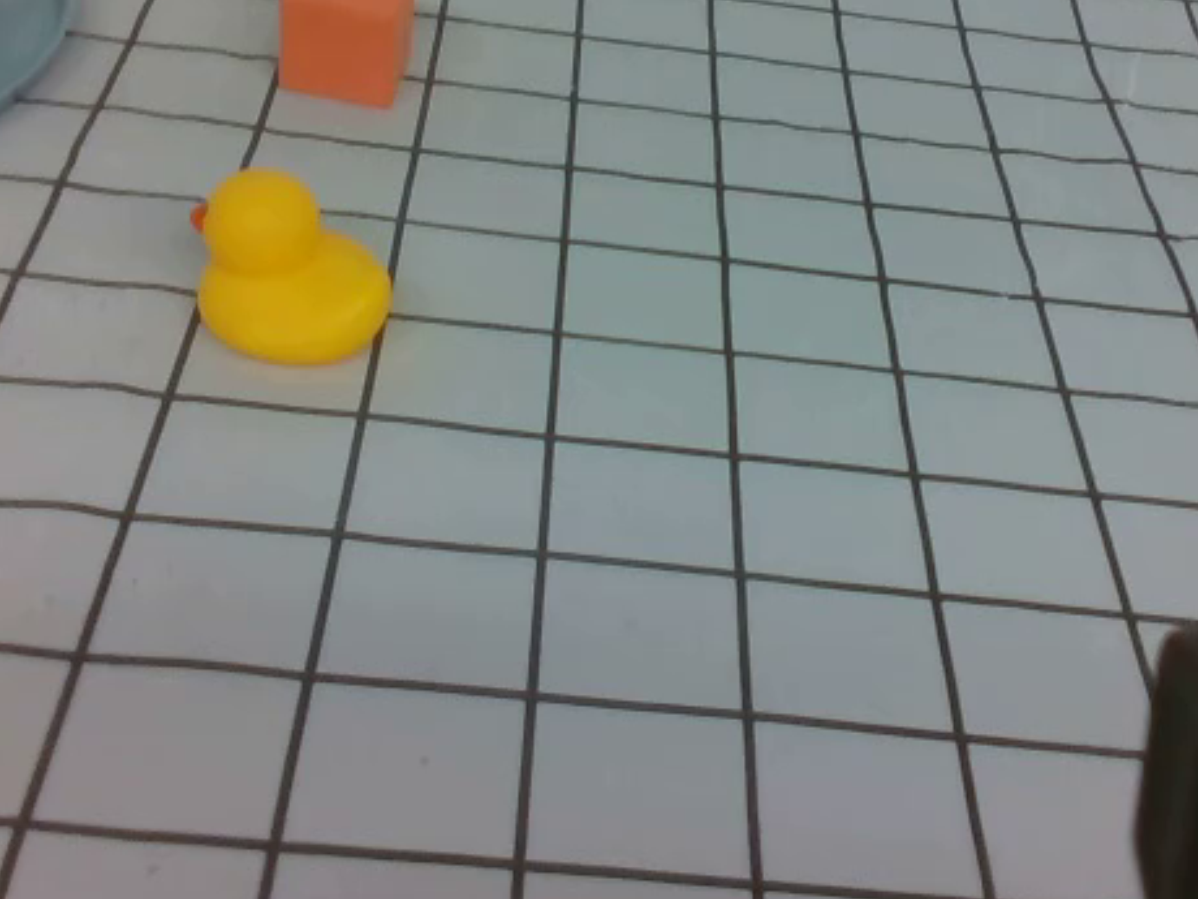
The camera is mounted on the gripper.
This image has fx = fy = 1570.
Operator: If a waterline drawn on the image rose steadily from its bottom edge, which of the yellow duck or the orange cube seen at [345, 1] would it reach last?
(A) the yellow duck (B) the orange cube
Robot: B
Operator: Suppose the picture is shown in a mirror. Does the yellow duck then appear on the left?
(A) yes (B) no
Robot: B
